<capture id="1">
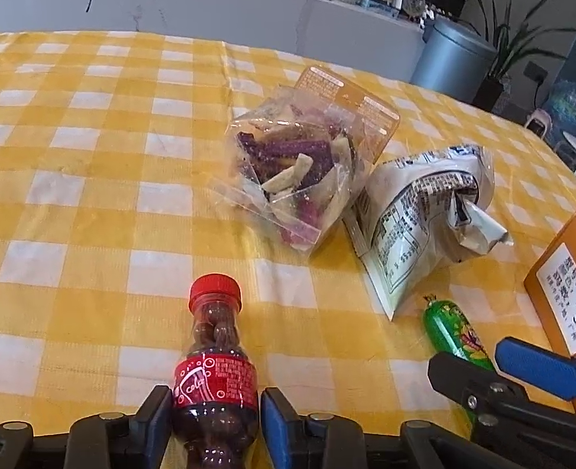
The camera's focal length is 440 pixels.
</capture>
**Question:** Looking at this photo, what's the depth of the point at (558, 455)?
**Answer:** Roughly 10.1 cm

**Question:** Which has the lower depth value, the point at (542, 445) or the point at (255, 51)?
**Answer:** The point at (542, 445)

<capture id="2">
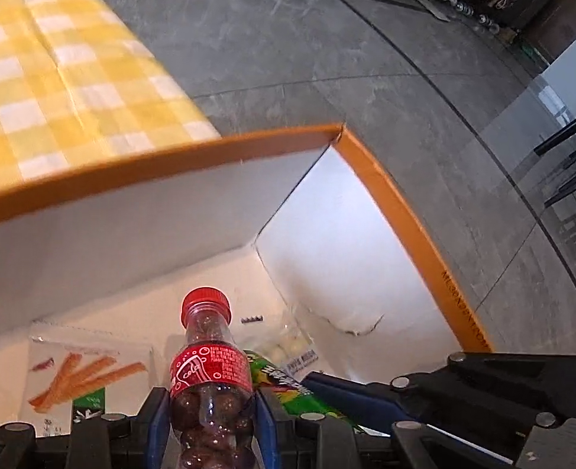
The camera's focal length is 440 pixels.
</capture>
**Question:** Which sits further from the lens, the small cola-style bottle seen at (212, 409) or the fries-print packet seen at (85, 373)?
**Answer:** The fries-print packet

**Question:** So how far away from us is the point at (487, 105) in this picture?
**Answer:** Roughly 205.5 cm

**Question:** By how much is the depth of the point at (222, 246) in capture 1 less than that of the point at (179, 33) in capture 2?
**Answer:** 89.2 cm

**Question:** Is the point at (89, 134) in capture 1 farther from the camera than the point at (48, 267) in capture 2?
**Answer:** Yes

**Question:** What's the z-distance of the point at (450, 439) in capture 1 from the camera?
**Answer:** Roughly 8.7 cm

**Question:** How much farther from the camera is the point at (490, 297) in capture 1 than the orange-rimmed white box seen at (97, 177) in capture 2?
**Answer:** 14.0 cm

